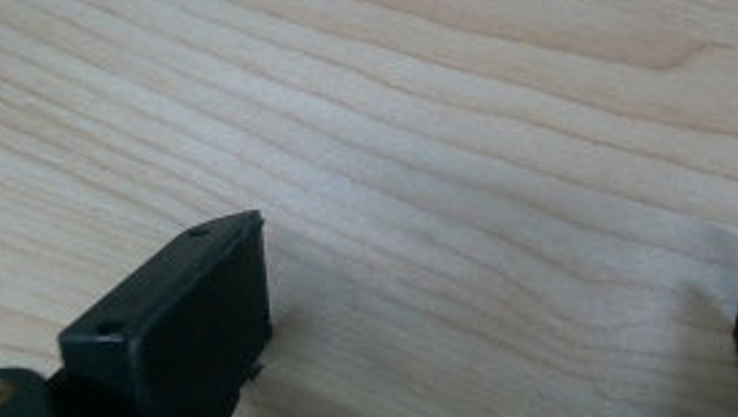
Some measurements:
Checking: how far is the point at 109,264 from my camera right now?

117 mm

What's farther from the viewpoint: the point at 453,176 or the point at 1,87?

the point at 1,87

Depth reading at the point at 356,203?

117 mm

Of the point at 160,294 and the point at 297,321, which has the smaller depth?

the point at 160,294

For the log: distance between the point at 593,197 and the point at 109,264?

94 mm

